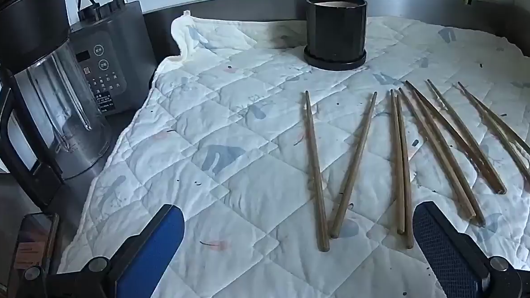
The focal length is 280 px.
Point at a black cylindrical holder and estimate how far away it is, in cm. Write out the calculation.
Pixel: (336, 32)
Edges: (306, 32), (366, 32)
Apparent span = 366 - 306 = 60 px
Physical span ≈ 10.1 cm
Distance from the camera = focal length * physical span / apparent span = 280 * 10.1 / 60 = 47.1 cm
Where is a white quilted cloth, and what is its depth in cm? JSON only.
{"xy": [229, 284], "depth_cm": 18.9}
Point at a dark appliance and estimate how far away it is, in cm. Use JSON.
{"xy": [111, 64], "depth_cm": 34.6}
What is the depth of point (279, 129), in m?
0.340
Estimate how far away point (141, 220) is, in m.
0.233
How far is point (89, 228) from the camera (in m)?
0.218
